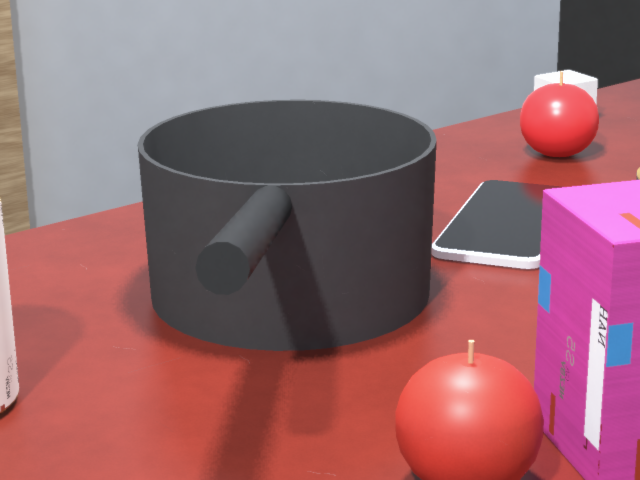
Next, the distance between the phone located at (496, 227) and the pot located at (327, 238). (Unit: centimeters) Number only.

20.6

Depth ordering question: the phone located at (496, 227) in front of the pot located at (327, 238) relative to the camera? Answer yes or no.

no

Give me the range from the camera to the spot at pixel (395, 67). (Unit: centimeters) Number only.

323.2

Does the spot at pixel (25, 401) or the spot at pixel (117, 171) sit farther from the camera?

spot at pixel (117, 171)

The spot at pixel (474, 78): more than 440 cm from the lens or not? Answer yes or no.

no

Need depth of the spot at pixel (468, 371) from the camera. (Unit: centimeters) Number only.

59.9

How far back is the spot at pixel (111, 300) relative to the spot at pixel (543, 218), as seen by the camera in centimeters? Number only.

18.4

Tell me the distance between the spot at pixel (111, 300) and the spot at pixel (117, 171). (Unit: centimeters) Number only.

235.1

